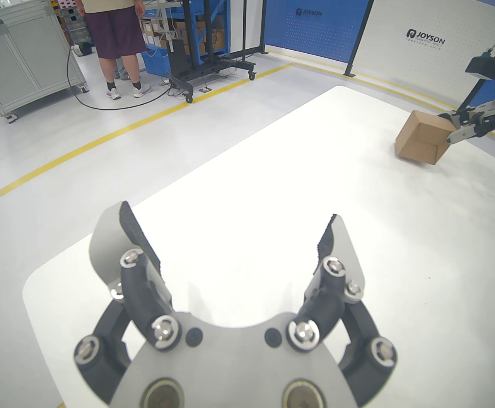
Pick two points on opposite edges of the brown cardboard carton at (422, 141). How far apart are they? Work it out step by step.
Actual size ≈ 10.2 cm
Endpoints: (417, 160), (431, 114)
Apparent size = √((431 − 417)² + (160 − 114)²) = 48 px
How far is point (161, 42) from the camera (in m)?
2.42
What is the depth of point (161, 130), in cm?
158.1
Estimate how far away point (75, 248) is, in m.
0.26
